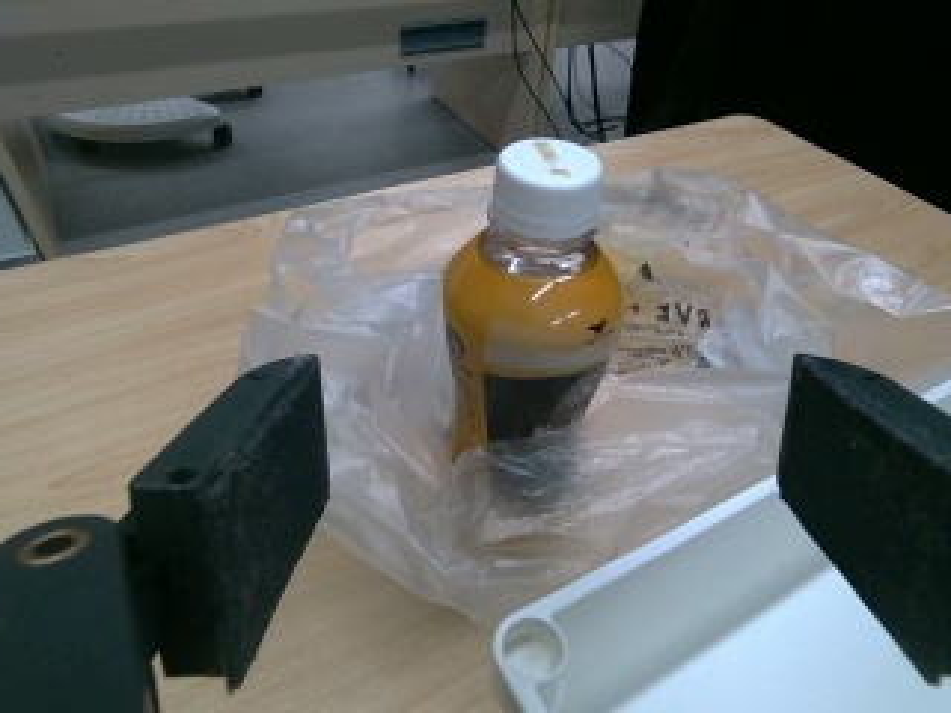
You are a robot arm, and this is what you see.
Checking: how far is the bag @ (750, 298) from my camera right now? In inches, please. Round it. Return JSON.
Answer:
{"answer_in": 14}
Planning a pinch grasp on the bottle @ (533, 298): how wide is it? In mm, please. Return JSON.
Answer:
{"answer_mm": 54}
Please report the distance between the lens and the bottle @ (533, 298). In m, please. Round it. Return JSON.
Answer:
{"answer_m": 0.18}
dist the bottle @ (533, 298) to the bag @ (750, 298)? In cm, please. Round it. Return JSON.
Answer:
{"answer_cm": 21}
